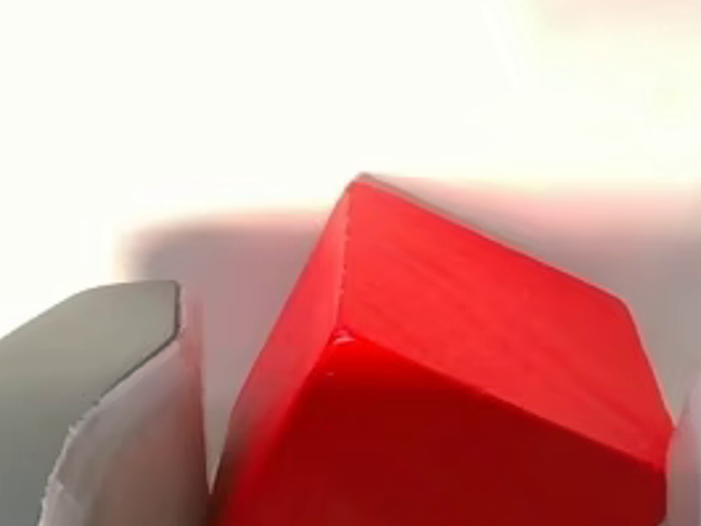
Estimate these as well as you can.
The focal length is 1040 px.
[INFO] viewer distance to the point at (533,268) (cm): 13
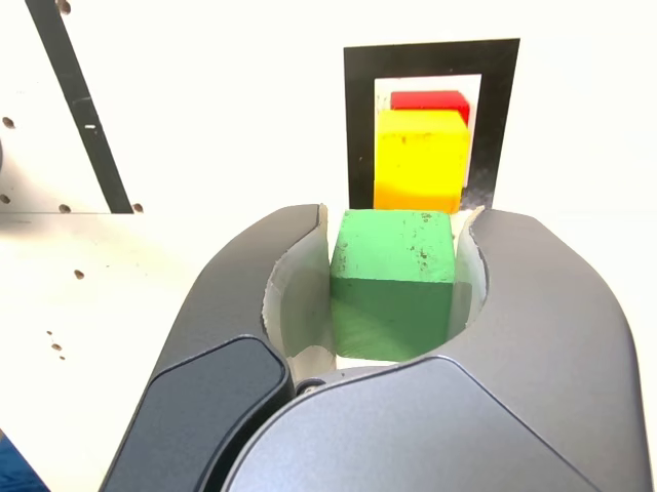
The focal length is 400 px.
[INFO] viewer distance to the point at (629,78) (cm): 22
